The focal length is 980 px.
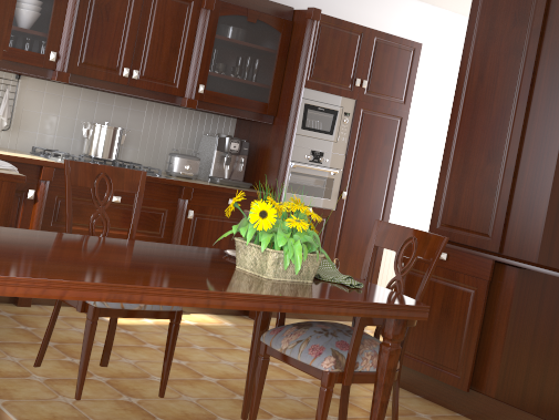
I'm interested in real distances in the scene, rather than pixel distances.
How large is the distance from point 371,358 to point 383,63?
4026mm

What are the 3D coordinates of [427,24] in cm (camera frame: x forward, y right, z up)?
(767, 117, 146)

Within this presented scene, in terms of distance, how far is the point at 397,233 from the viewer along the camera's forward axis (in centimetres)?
327

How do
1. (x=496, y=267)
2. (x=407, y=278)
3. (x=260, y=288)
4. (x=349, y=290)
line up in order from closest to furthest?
(x=260, y=288) < (x=349, y=290) < (x=496, y=267) < (x=407, y=278)

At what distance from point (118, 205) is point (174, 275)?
3311 mm

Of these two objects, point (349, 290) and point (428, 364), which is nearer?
point (349, 290)

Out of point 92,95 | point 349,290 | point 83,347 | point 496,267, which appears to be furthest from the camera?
point 92,95

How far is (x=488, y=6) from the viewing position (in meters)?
5.08

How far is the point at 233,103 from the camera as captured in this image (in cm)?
618

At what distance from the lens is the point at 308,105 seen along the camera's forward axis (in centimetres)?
639

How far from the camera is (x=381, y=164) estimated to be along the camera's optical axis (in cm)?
684

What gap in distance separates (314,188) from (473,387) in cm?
215

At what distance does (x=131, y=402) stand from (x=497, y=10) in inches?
107

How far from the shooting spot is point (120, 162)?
6305mm

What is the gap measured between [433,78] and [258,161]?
2023 millimetres

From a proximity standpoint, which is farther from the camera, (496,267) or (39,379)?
(496,267)

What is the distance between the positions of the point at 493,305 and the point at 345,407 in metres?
1.63

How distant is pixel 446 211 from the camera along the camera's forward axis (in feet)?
17.0

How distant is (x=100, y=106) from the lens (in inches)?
242

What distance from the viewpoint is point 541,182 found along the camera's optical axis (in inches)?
186

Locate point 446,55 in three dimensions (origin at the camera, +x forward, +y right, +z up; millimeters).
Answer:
(7843, 1352, 1244)

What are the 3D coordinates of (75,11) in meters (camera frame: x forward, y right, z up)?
(5.45, -1.14, 1.11)
